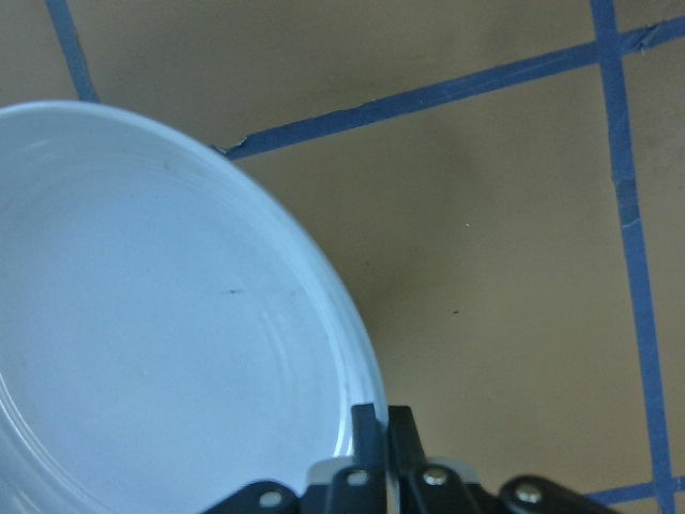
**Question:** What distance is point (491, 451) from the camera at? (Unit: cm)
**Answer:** 27.8

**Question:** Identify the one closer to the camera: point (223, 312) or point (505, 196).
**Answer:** point (223, 312)

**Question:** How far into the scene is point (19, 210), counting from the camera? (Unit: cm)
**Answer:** 18.3

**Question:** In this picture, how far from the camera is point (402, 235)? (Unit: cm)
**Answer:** 25.2

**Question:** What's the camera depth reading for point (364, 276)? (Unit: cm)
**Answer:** 25.9

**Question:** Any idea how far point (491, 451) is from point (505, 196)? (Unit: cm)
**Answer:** 14.2

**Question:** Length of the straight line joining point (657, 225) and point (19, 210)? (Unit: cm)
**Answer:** 28.1

